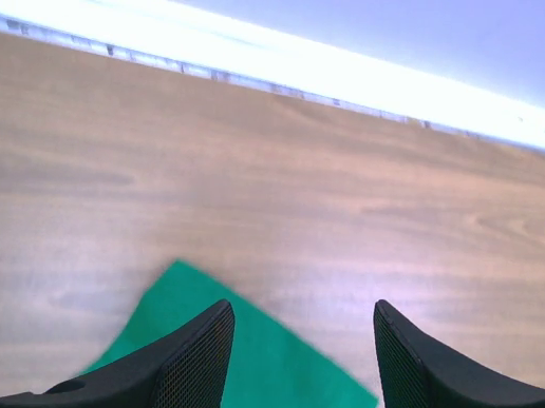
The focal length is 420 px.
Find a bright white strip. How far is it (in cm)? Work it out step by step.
Position in the image: (179, 32)
Edge pixels: (314, 93), (325, 46)
Size in pixels = √((325 − 314)² + (93 − 46)²) = 48 px
Real size ≈ 3.2 cm
Distance = focal length × real size / size in pixels = 420 × 3.2 / 48 = 28.0 cm
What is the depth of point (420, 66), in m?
0.29
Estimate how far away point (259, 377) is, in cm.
26.3
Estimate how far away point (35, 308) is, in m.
0.23
